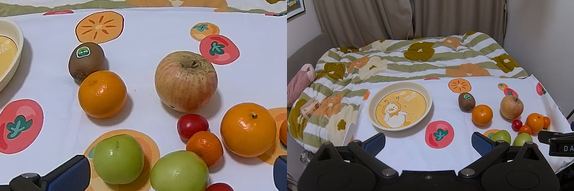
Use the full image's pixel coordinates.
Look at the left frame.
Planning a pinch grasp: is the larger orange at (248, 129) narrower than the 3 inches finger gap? yes
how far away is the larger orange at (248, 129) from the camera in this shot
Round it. 11 inches
